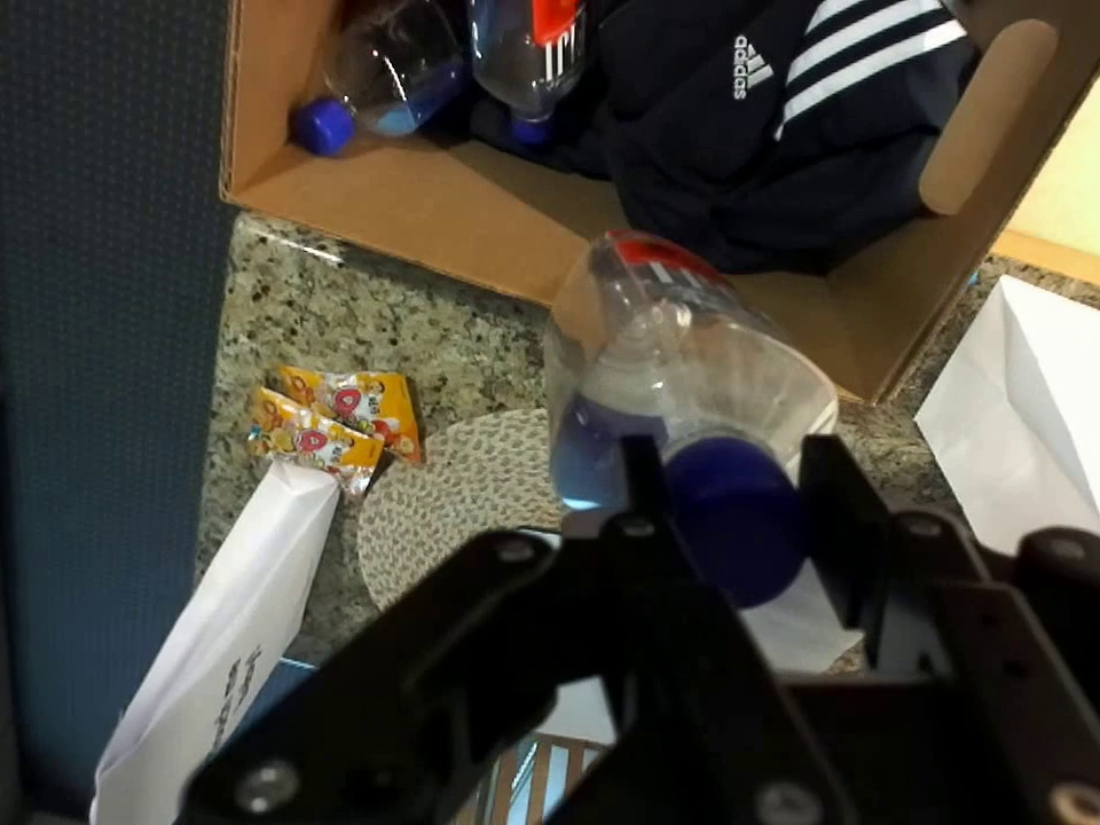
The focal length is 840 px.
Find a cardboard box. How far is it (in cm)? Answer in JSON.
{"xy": [465, 210], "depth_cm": 53.0}
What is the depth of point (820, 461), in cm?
15.9
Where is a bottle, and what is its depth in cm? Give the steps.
Location: (393, 59)
Edges: (291, 121), (456, 38)
Size in pixels = sqrt((456 - 291)**2 + (121 - 38)**2) = 185 px
Real size ~ 12.2 cm
Depth = focal length * real size / size in pixels = 840 * 12.2 / 185 = 55.4 cm
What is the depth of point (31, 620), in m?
2.502
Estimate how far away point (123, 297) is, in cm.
183.7
